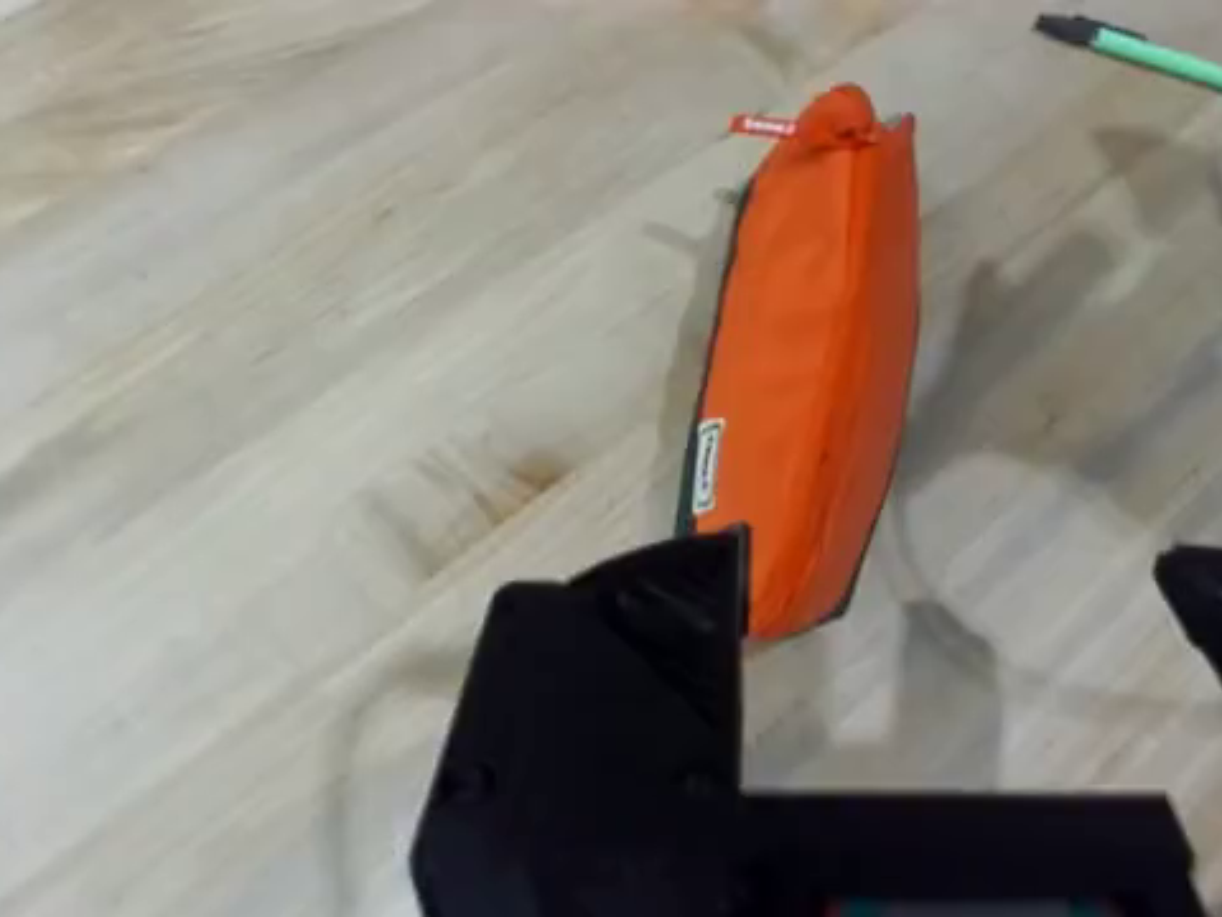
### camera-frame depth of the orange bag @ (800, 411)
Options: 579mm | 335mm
335mm

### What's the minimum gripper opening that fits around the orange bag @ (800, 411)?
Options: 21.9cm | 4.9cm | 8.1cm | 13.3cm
8.1cm

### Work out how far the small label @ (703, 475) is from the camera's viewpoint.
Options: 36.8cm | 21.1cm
36.8cm

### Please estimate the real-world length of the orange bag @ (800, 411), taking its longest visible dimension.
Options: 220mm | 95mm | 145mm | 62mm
220mm

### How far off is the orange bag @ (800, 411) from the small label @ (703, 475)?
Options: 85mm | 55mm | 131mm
55mm

